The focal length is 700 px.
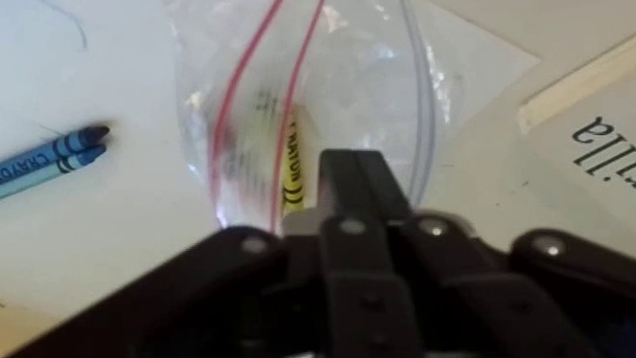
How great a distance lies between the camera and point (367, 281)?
10.6 cm

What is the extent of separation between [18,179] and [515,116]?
0.668ft

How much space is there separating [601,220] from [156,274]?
256 millimetres

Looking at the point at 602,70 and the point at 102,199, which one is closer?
the point at 602,70

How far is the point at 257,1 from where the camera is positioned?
231mm

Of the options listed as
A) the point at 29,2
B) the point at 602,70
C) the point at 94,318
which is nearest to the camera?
the point at 94,318

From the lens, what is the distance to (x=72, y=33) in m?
0.239

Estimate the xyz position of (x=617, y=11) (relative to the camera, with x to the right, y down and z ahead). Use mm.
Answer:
(95, -54, 237)

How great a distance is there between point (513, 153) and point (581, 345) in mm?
199

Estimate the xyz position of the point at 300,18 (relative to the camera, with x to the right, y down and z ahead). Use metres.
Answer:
(-0.006, -0.055, 0.236)

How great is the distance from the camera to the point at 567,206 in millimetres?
314

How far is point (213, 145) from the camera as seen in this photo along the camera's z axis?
0.280 m

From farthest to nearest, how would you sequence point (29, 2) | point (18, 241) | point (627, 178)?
1. point (18, 241)
2. point (627, 178)
3. point (29, 2)

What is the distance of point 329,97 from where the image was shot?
10.38 inches

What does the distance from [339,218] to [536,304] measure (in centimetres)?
3.9

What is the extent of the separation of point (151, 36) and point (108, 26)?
1.6 cm

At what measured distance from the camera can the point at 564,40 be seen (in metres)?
0.246

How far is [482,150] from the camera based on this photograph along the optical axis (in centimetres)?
28.8

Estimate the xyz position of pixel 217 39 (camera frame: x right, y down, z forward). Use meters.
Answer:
(-0.035, -0.049, 0.242)

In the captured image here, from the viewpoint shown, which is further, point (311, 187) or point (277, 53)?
point (311, 187)

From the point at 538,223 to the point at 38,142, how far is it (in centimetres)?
21.8

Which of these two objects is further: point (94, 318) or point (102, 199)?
point (102, 199)

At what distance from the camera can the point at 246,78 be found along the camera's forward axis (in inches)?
10.08
